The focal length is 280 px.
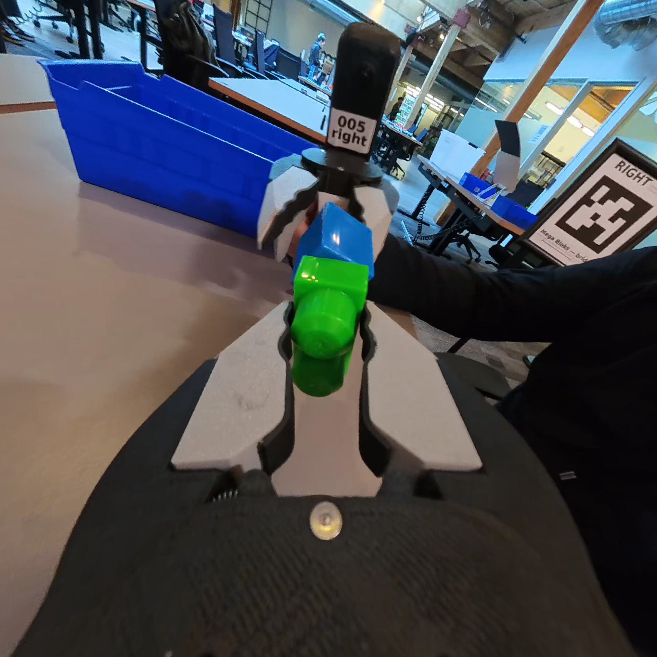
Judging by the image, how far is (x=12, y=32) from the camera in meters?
2.81

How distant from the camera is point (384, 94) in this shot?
0.695 feet

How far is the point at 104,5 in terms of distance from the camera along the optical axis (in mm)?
3729

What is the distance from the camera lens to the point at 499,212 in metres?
1.94

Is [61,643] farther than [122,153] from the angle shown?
No

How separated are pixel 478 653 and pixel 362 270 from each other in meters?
0.11

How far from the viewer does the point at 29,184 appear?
279 millimetres

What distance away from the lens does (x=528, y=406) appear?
1.318 ft

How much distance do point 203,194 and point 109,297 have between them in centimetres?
17.4

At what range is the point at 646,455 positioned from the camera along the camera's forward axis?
282 millimetres

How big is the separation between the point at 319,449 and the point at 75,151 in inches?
15.52

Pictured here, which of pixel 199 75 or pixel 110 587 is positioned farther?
pixel 199 75

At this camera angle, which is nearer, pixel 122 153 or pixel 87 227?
pixel 87 227

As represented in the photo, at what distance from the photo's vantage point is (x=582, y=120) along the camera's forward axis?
410.8 centimetres

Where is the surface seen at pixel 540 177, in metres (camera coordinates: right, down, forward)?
(3.389, -2.406, 4.400)

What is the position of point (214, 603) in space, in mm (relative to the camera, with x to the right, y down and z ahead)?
(-17, 41, 41)

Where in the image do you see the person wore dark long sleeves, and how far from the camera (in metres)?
(498, 302), 0.419 metres

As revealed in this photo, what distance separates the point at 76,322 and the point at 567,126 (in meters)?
6.36
